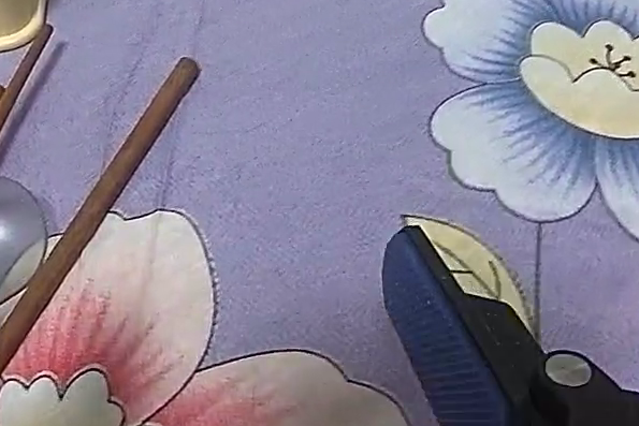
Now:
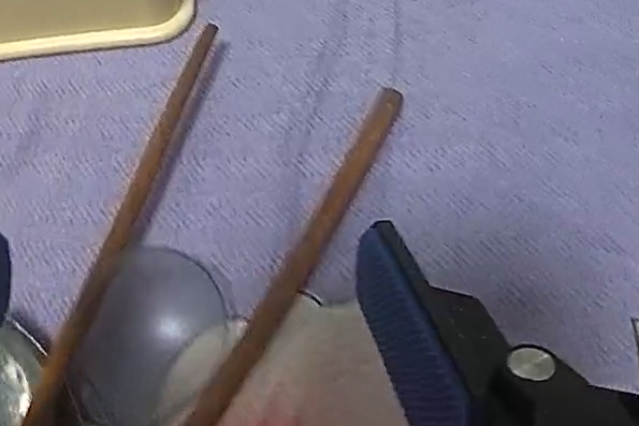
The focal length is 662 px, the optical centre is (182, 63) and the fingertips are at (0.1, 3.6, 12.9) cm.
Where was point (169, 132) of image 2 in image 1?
[9, 107]
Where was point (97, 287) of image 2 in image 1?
out of view
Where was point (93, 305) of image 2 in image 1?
out of view
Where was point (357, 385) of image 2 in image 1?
[152, 276]
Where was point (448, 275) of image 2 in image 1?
[228, 192]
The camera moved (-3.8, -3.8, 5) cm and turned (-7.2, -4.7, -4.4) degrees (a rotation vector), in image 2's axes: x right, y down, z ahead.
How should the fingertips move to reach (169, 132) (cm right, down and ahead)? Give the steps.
Match in image 1: (9, 107)
Lens distortion: small
With the camera's turn undone = (9, 107) rotated by (7.2, 4.7, 4.4) degrees = (66, 13)
Disparity in y = 13 - 132 = -119 px
Pixels from centre = 13 - 63 = -50 px
Depth = (focal length * move down - pixels from centre * move ahead) / disparity = (662 * (-3.8) - (-50) * 5) / (-119) = (-2515.6 - (-250)) / (-119) = -2265.6 / (-119) = 19.0 cm
Right of the camera = (x - centre x) * depth / focal length = (169 - 182) * 19.0 / 662 = -0.4 cm
Down from the camera = (y - centre y) * depth / focal length = (132 - 63) * 19.0 / 662 = 2.0 cm
Offset = (right, down, depth) - fingertips = (-0.4, 2.0, 19.0) - (0.1, 3.6, 12.9) = (-0.5, -1.6, 6.1) cm
Between the fingers? no
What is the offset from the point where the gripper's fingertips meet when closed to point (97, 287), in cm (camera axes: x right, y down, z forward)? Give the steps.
Match in image 1: out of view, so can't triangulate
Depth by eye ≈ 15.8 cm
Right of the camera ≈ -2.1 cm
Down from the camera ≈ 5.6 cm
Offset = (right, down, depth) - fingertips = (-2.1, 5.6, 15.8) - (0.1, 3.6, 12.9) = (-2.2, 2.0, 2.9) cm
Between the fingers? no
